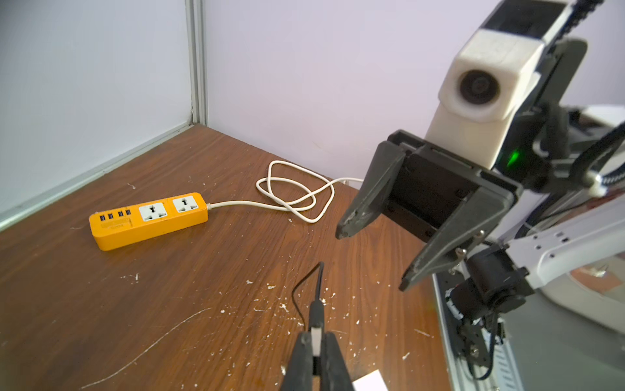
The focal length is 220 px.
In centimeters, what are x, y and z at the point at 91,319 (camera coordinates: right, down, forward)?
(-27.8, 12.4, 27.3)

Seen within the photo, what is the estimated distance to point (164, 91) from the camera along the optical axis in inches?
20.58

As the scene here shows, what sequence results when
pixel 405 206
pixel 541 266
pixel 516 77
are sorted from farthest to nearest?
pixel 541 266
pixel 405 206
pixel 516 77

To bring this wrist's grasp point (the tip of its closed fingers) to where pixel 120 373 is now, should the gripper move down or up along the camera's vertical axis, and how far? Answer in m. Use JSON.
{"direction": "down", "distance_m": 0.120}

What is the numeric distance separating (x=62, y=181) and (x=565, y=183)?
70.4 centimetres

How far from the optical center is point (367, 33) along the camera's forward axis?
45.9cm

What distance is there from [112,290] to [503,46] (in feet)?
1.480

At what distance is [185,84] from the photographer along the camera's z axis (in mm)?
576

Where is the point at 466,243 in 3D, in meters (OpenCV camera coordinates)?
(0.110, 0.021, 0.157)

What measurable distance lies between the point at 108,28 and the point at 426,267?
57.5cm

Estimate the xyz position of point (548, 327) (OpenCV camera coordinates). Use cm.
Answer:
(52.5, 23.8, 48.5)

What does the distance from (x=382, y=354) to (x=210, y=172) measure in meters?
0.499

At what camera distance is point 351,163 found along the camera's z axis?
2.074ft

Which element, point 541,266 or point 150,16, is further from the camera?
point 150,16

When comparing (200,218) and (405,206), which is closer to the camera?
(405,206)

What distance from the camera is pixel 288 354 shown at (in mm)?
309

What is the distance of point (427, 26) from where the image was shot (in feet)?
1.409

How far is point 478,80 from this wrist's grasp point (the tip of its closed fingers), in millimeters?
147

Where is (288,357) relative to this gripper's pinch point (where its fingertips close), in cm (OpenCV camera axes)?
(-3.4, 13.8, 21.2)

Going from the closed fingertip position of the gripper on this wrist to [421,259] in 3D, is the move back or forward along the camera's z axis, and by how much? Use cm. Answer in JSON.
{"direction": "forward", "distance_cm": 3.7}

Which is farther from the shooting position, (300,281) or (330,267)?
(330,267)

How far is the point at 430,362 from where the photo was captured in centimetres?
36.3

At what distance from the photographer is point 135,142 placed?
501 mm

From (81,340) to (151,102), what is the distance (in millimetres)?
457

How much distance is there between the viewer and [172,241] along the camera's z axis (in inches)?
14.75

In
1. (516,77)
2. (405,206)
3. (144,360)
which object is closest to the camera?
(516,77)

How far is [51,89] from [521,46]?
0.548 m
